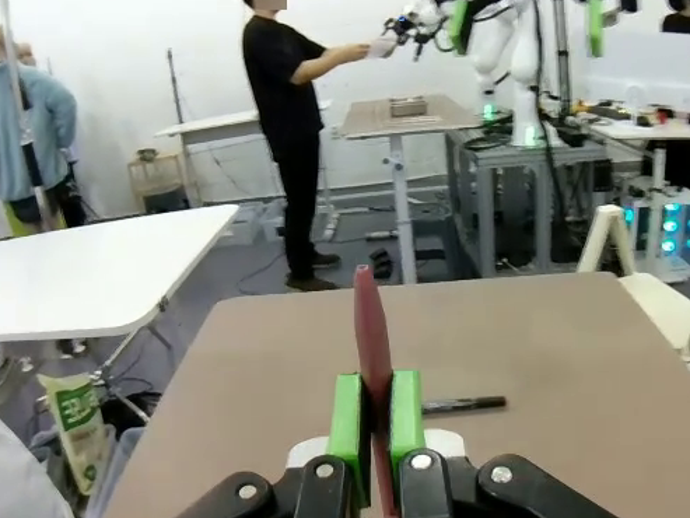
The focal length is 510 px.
- larger camera distance the pen at (469,405) or pixel (112,206): pixel (112,206)
- pixel (126,212) camera depth: 4.5 metres
- depth difference (pixel (384,217) farther than pixel (0,249)): 2.5 metres
- Euclidean pixel (384,217)–the pen at (469,405): 3.3 metres
